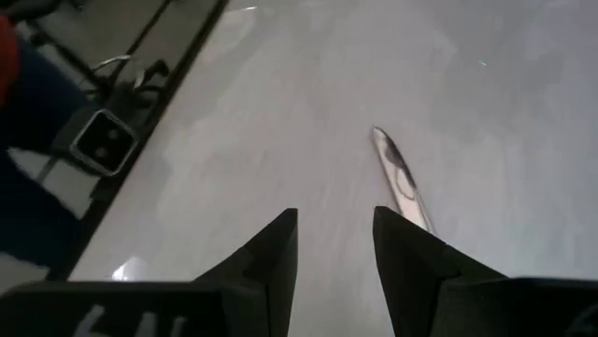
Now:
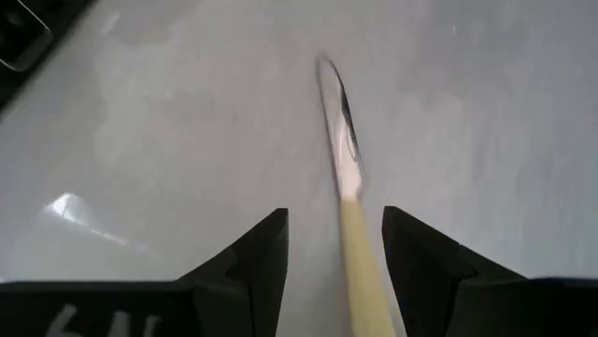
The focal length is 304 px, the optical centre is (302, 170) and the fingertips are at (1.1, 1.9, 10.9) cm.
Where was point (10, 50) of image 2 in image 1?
[110, 158]
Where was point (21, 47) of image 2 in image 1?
[121, 156]
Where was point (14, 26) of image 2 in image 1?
[112, 139]
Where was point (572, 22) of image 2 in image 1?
out of view
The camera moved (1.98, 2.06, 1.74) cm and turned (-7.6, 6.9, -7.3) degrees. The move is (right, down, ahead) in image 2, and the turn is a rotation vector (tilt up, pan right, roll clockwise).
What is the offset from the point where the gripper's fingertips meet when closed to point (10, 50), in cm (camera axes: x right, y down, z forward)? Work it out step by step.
Match in image 1: (110, 158)
Lens distortion: small
With the camera's turn undone = (110, 158) rotated by (7.6, -6.9, 7.3) degrees = (56, 84)
Disparity in x = 56 - 10 = 46 px
Pixels from centre = 56 - 302 = -246 px
Depth = (focal length * move right - pixels from centre * move ahead) / disparity = (304 * 1.98 - (-246) * 1.74) / 46 = (601.92 - (-428.04)) / 46 = 1029.96 / 46 = 22.4 cm
Right of the camera ≈ -21.8 cm
Down from the camera ≈ -8.9 cm
Offset = (right, down, depth) - fingertips = (-21.8, -8.9, 22.4) - (1.1, 1.9, 10.9) = (-22.9, -10.8, 11.5) cm
Between the fingers? no
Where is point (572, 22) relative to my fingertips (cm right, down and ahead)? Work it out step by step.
Match in image 1: out of view, so can't triangulate
Depth ≈ 20.9 cm
Right of the camera ≈ 18.8 cm
Down from the camera ≈ -10.2 cm
Offset = (right, down, depth) - fingertips = (18.8, -10.2, 20.9) - (1.1, 1.9, 10.9) = (17.7, -12.1, 10.0) cm
Between the fingers? no
